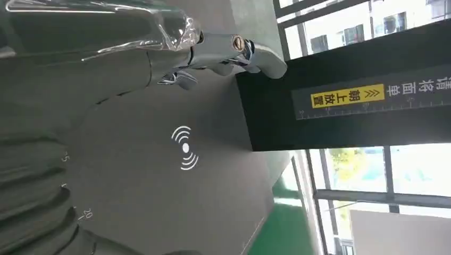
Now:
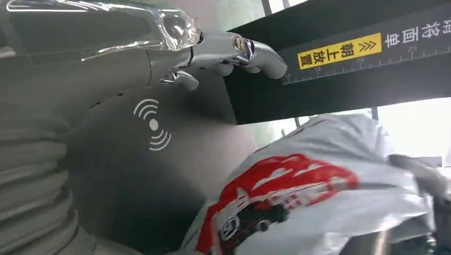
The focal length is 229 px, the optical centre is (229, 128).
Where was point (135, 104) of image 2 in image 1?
[173, 130]
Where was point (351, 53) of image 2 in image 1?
[358, 99]
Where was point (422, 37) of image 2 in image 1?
[419, 91]
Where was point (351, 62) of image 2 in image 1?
[357, 106]
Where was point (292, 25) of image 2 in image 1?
[307, 70]
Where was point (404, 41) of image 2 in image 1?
[404, 92]
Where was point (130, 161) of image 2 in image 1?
[166, 178]
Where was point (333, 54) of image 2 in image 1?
[342, 98]
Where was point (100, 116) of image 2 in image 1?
[149, 140]
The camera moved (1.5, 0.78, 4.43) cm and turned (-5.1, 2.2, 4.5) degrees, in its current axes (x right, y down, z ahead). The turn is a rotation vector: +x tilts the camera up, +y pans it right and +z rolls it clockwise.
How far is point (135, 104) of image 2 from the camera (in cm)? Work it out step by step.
Same point in image 1: (173, 130)
Lens distortion: small
Without the rotation = (173, 130) rotated by (5.1, -2.2, -4.5) degrees = (163, 114)
Parallax in x = 163 - 135 = 28 px
Pixels from centre = 163 - 229 = -66 px
Depth = (focal length * move right - pixels from centre * move ahead) / parallax = (229 * 1.5 - (-66) * 4.43) / 28 = (343.5 - (-292.38)) / 28 = 635.88 / 28 = 22.7 cm
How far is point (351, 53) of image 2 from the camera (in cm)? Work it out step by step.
Same point in image 1: (358, 99)
Lens distortion: small
Without the rotation = (358, 99) rotated by (5.1, -2.2, -4.5) degrees = (345, 69)
Parallax in y = 69 - 53 = 16 px
Pixels from centre = 69 - 128 = -59 px
Depth = (focal length * move down - pixels from centre * move ahead) / parallax = (229 * 0.78 - (-59) * 4.43) / 16 = (178.62 - (-261.37)) / 16 = 439.99 / 16 = 27.5 cm
